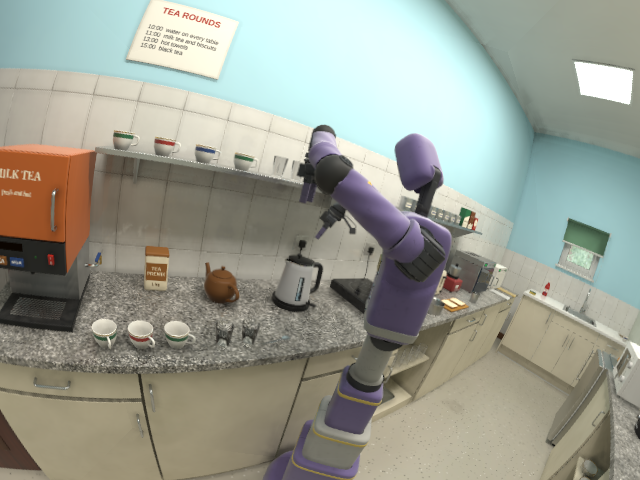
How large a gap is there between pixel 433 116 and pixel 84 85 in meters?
2.08

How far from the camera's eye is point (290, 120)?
124.0 centimetres

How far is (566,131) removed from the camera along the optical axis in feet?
8.37

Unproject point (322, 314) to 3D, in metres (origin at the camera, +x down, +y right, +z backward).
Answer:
(0.340, 0.011, -1.237)

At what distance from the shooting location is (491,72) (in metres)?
2.06

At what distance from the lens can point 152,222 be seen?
1048mm

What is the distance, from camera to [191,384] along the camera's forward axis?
73.1 cm

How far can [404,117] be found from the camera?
1.63 m

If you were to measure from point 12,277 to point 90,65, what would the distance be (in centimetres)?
84.3

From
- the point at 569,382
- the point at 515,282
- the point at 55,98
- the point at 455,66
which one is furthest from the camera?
the point at 515,282

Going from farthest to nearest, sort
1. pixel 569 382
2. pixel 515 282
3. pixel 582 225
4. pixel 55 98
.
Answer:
1. pixel 515 282
2. pixel 582 225
3. pixel 569 382
4. pixel 55 98

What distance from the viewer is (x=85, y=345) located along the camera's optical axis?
0.56 m

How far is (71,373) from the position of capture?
49.6cm

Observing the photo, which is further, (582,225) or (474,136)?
(582,225)

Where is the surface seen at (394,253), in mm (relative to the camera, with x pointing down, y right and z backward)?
(26, 143, -519)

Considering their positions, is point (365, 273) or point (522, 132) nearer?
point (365, 273)

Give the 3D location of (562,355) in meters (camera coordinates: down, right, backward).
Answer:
(1.391, 2.920, -2.231)

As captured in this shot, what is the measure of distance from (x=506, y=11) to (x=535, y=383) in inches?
150.49

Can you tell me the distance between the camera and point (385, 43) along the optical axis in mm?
1358

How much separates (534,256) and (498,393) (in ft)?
6.96

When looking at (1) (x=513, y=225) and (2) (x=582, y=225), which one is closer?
(2) (x=582, y=225)

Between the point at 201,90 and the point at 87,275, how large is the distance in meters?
0.89

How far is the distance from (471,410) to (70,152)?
9.808ft
